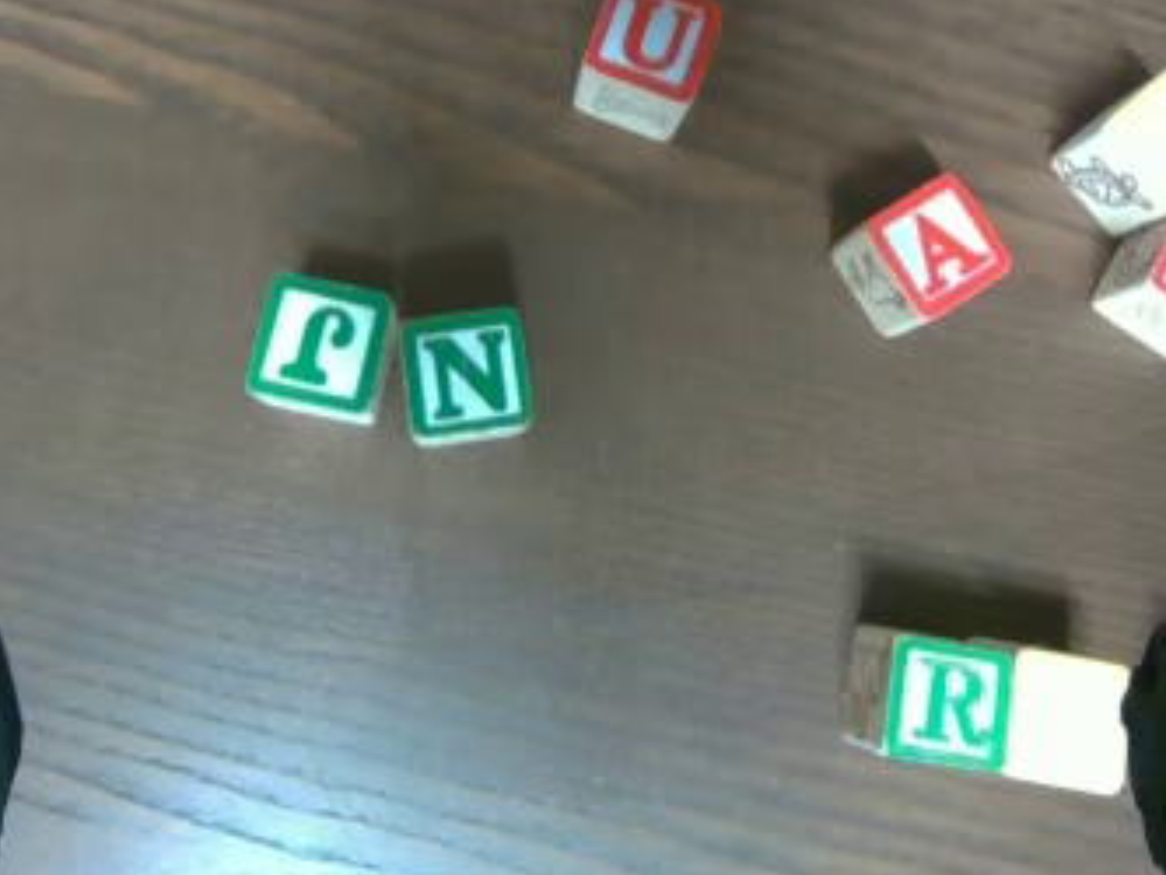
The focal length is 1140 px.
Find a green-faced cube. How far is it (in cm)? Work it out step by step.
Location: (323, 327)
Edge pixels: (309, 410), (336, 283)
Size in the image = sqrt((336 - 309)^2 + (410 - 283)^2) = 130 px
Actual size: about 3.1 cm
Depth = focal length * actual size / size in the image = 1140 * 3.1 / 130 = 27.2 cm
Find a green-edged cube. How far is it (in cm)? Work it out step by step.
Location: (929, 687)
Edge pixels: (845, 686), (1011, 714)
Size in the image = sqrt((1011 - 845)^2 + (714 - 686)^2) = 168 px
Actual size: about 4.0 cm
Depth = focal length * actual size / size in the image = 1140 * 4.0 / 168 = 27.1 cm
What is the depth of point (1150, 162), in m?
0.301
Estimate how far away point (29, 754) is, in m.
0.276
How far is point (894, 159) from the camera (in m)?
0.328
